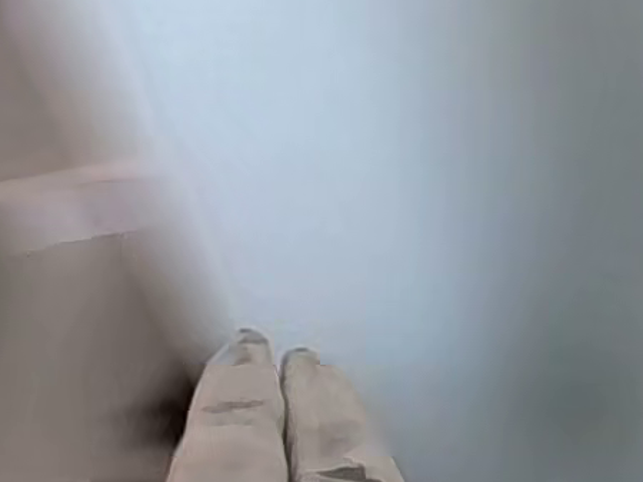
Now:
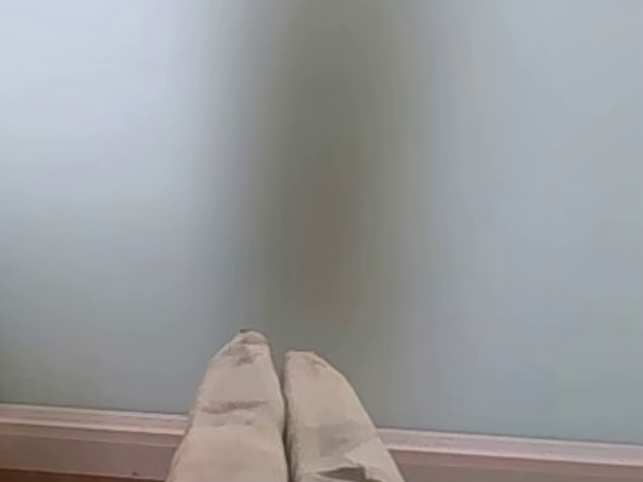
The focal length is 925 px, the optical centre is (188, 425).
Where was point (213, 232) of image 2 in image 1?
[463, 370]
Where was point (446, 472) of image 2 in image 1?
out of view
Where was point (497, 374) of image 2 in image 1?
out of view
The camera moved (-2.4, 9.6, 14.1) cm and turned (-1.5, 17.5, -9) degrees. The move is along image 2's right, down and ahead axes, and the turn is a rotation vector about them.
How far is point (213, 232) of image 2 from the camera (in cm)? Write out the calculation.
Same point in image 1: (463, 370)
Lens distortion: small
Without the rotation = (463, 370) rotated by (1.5, -17.5, 9) degrees = (181, 369)
Parallax in y = 369 - 232 = 137 px
Pixels from centre = 369 - 425 = -56 px
Depth = (focal length * move down - pixels from centre * move ahead) / parallax = (925 * 9.6 - (-56) * 14.1) / 137 = (8880 - (-789.6)) / 137 = 9669.6 / 137 = 70.6 cm
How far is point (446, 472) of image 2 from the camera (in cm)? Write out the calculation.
Same point in image 1: out of view, so can't triangulate
Depth: about 89.5 cm
